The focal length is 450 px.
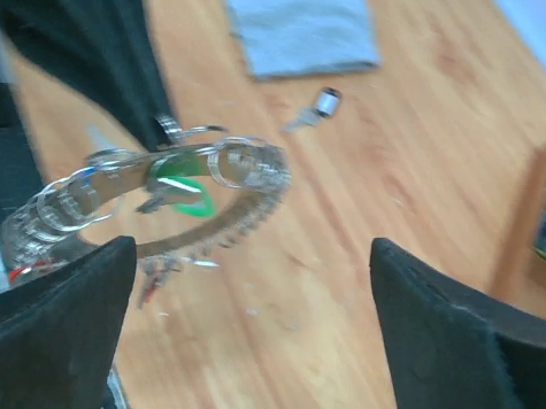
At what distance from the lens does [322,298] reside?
47.1 cm

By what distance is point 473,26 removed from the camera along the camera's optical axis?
0.67 m

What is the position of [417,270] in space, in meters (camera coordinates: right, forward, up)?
(0.036, 0.112, -0.016)

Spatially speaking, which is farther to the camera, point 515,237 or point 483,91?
point 483,91

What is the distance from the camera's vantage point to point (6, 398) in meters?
0.08

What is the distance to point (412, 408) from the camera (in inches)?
4.32

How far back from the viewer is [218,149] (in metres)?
0.18

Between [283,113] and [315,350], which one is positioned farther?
[283,113]

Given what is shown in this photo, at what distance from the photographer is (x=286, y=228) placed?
49.0 centimetres

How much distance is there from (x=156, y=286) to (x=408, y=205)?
0.30 metres

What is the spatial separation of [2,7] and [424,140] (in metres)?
0.51

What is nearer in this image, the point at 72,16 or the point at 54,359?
the point at 54,359

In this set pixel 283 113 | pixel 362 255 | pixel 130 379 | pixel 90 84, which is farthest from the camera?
pixel 283 113

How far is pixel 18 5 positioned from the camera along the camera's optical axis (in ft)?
0.53

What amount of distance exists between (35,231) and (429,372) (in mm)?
159

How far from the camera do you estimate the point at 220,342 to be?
43.4 centimetres

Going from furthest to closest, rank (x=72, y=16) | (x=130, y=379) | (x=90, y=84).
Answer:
(x=130, y=379) → (x=90, y=84) → (x=72, y=16)

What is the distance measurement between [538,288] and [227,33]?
490mm

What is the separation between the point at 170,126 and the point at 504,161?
0.54m

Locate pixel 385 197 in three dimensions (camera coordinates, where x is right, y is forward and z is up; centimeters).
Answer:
(13.3, 53.1, 0.9)

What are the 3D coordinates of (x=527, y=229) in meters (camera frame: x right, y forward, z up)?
(0.290, 0.509, -0.028)

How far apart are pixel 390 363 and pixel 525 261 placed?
427 millimetres

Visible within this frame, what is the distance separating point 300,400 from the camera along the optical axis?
0.43 m
